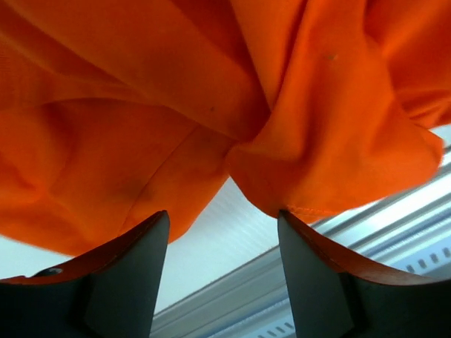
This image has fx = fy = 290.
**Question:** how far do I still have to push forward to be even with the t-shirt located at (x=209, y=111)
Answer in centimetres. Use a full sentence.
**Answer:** Along the gripper's pointing direction, the t-shirt located at (x=209, y=111) lies ahead of the fingertips by 2.5 centimetres.

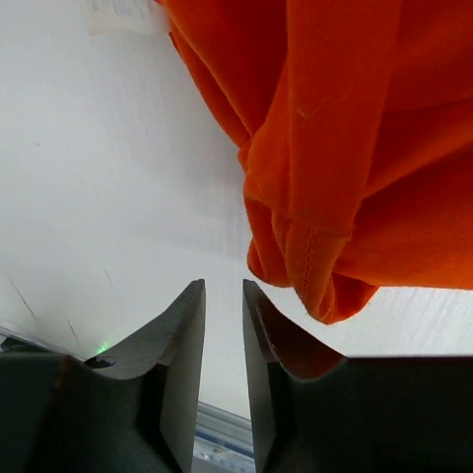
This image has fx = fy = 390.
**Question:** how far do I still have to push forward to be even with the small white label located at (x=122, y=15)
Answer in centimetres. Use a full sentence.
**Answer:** Along the gripper's pointing direction, the small white label located at (x=122, y=15) lies ahead of the fingertips by 4.4 centimetres.

